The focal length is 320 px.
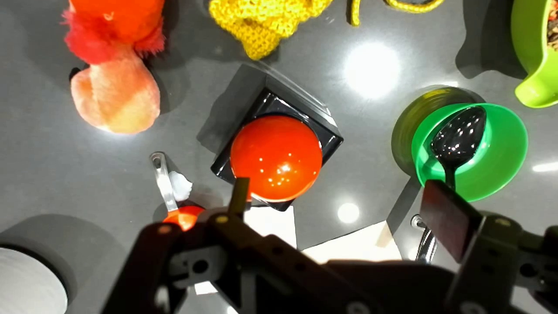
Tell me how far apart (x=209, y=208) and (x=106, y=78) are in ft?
0.700

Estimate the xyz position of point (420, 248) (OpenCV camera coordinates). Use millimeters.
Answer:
(205, 133, 469)

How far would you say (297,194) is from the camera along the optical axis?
1.000 feet

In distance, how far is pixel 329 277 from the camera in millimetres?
78

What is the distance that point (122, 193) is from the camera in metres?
0.433

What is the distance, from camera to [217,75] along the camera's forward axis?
366mm

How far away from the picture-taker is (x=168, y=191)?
41.5 centimetres

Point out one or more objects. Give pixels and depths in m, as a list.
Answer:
- black spoon (459, 135): 0.369 m

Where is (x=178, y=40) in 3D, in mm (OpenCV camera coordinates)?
(-111, -128, 350)

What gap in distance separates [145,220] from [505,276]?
44.9 cm

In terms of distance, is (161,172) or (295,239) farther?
(295,239)

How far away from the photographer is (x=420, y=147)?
1.168 ft

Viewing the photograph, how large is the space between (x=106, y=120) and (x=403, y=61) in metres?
0.322

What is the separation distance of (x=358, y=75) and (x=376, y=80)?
2.2 cm

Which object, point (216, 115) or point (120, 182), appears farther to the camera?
point (120, 182)

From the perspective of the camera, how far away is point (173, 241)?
0.101 meters

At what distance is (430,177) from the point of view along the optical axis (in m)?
0.399

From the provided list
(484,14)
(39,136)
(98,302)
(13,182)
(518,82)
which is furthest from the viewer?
(98,302)
